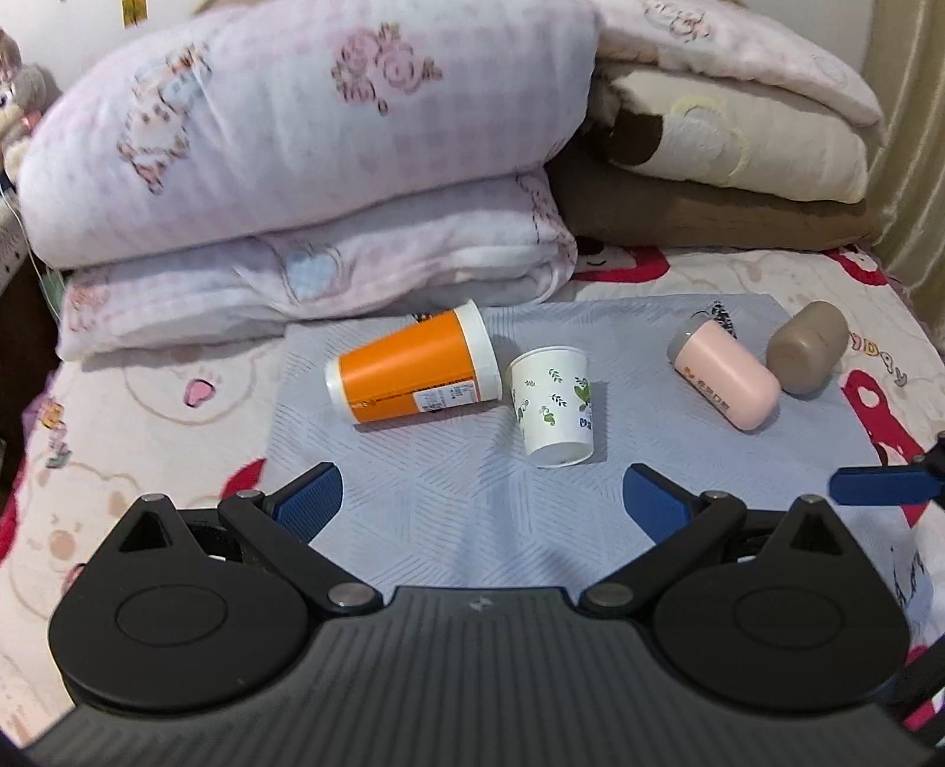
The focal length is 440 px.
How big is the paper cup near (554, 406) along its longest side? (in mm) ~94 millimeters
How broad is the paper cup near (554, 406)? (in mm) ~59 millimeters
